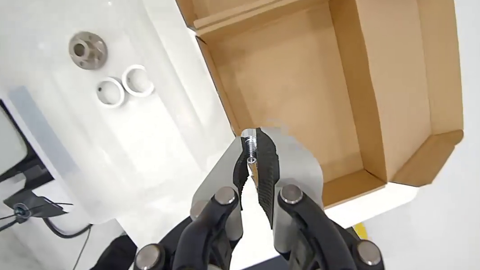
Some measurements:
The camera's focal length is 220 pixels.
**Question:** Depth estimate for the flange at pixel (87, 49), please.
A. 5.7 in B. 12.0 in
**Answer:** B

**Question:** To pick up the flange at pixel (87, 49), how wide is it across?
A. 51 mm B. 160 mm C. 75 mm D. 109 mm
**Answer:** A

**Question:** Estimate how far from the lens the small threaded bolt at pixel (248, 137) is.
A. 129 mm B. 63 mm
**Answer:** A

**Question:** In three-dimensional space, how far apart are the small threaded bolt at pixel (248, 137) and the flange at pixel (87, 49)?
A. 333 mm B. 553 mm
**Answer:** A

